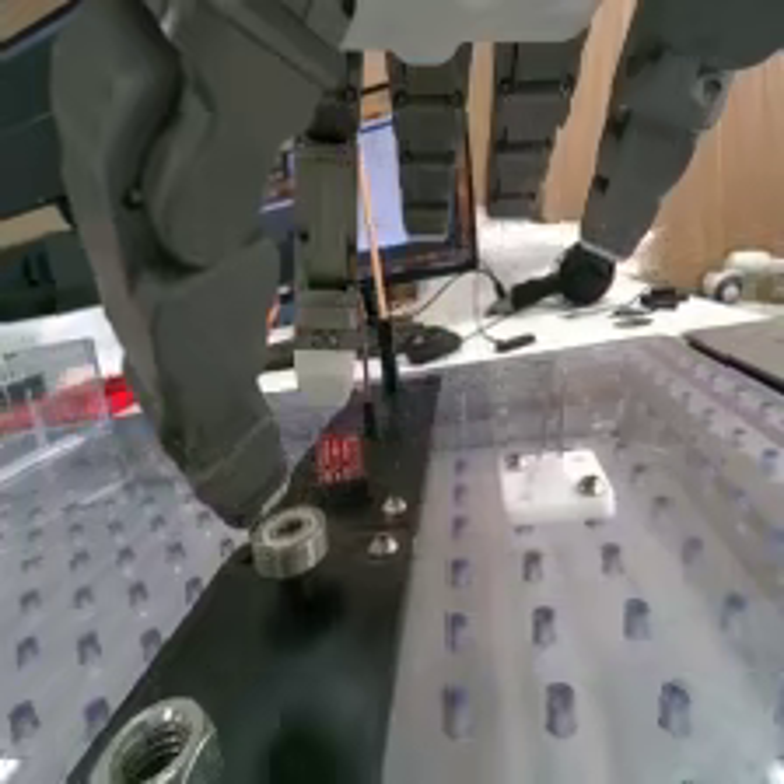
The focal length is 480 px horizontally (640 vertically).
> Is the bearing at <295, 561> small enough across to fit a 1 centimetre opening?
no
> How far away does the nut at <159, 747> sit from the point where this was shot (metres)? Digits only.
0.087
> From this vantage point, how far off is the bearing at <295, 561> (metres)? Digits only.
0.139
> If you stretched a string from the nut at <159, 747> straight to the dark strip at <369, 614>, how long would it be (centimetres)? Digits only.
6.0
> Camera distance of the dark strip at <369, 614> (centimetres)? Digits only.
13.6
